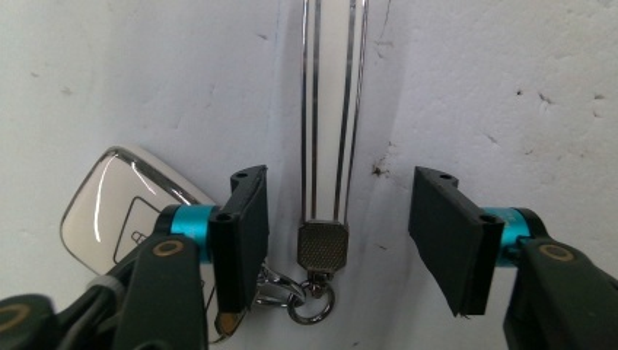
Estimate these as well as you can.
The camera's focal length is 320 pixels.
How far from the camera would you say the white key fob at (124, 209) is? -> 9.3 cm.
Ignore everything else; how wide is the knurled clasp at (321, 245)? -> 1.6 cm.
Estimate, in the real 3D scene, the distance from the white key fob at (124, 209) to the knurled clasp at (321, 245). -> 6.0 cm.
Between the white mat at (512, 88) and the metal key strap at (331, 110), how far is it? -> 5.8 cm.
